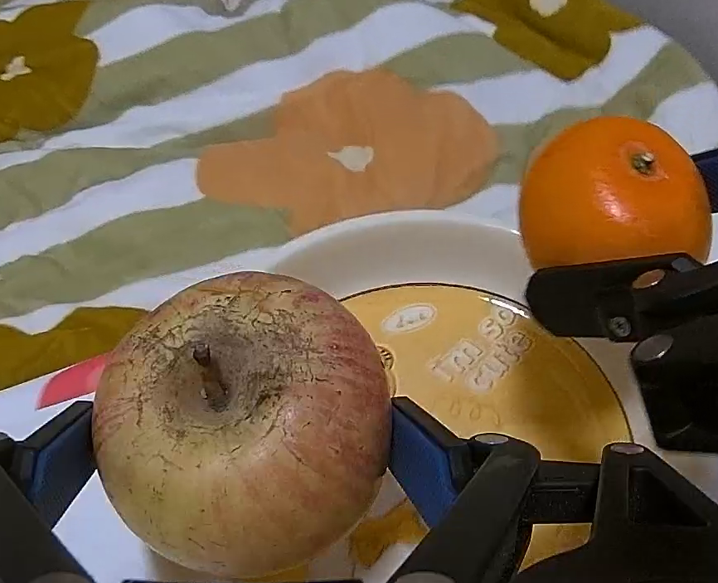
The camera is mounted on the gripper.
### How far is the point at (622, 41) from me, looking through this camera?
(A) 63.5 centimetres (B) 109.7 centimetres (C) 189.4 centimetres (D) 36.8 centimetres
(A) 63.5 centimetres

### Of the point at (158, 419) and the point at (476, 167), which has the smaller depth?
(A) the point at (158, 419) (B) the point at (476, 167)
(A) the point at (158, 419)

### For my depth test, please say which of the point at (699, 60) and the point at (312, 385) is the farther object.
(A) the point at (312, 385) (B) the point at (699, 60)
(B) the point at (699, 60)

### Compared with the point at (305, 195), is the point at (240, 342) closer to the camera?
(A) Yes (B) No
(A) Yes

### If I drew a straight line from the point at (312, 385) to the point at (158, 419), how long would it be?
(A) 4.9 centimetres (B) 2.1 centimetres (C) 1.3 centimetres (D) 3.2 centimetres
(D) 3.2 centimetres

### Estimate the true distance between the point at (476, 167) and the point at (240, 342).
(A) 10.5 centimetres (B) 104.3 centimetres (C) 48.6 centimetres (D) 22.6 centimetres
(C) 48.6 centimetres

